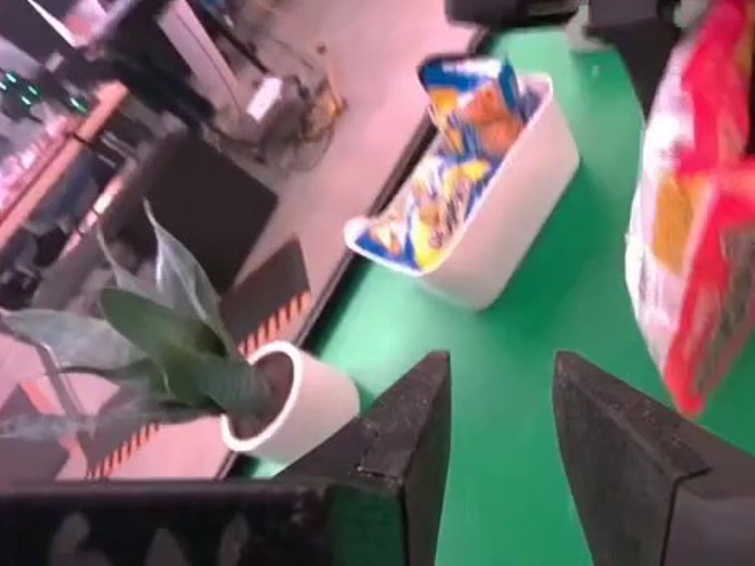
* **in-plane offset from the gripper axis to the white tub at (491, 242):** right 1.8 cm, down 5.6 cm
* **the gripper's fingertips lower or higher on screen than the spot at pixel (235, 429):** higher
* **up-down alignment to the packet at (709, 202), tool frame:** up 2.6 cm
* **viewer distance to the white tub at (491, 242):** 41.2 cm
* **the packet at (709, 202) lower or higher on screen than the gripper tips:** higher
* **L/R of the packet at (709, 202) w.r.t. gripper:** right
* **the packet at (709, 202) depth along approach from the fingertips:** 5.4 cm
